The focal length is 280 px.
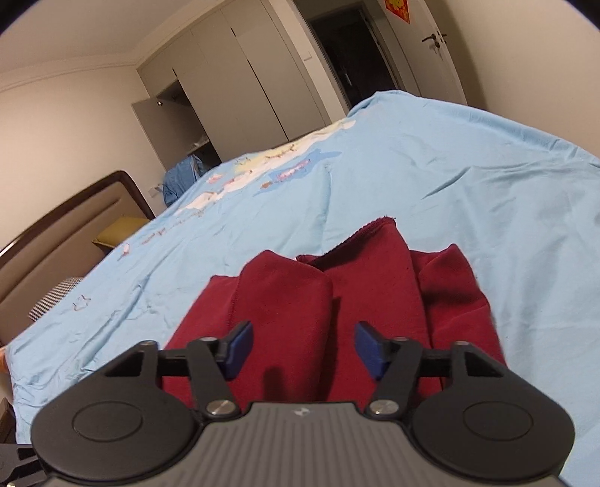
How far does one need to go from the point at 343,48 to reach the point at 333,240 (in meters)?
4.33

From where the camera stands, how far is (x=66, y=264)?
1.36 metres

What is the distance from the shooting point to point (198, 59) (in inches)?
91.45

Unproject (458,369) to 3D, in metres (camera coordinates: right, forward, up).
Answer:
(0.046, 0.068, -0.032)

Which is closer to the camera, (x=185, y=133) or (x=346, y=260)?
(x=346, y=260)

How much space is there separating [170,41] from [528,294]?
3697 millimetres

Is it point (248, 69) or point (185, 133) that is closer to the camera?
point (248, 69)

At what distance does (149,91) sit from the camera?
2.59m

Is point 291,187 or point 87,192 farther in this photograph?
point 87,192

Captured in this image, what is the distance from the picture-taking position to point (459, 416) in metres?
0.05

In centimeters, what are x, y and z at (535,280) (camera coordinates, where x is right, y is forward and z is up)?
(17.8, 15.8, -1.6)

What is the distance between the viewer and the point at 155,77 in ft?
8.14

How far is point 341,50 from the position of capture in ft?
10.77

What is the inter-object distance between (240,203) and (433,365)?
0.77 meters

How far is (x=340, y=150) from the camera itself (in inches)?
29.31

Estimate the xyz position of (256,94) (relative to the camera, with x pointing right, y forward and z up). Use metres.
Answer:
(-0.488, 2.503, 1.727)

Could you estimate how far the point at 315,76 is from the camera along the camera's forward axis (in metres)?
2.34

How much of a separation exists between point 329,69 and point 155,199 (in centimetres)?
223.0

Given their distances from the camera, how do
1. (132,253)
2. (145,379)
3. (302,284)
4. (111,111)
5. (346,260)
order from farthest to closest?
(111,111) > (132,253) > (346,260) > (302,284) > (145,379)

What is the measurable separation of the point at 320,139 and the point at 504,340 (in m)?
1.11

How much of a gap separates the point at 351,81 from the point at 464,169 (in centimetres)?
414.9

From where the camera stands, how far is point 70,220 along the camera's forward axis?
4.815ft

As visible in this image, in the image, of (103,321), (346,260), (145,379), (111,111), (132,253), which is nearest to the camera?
(145,379)
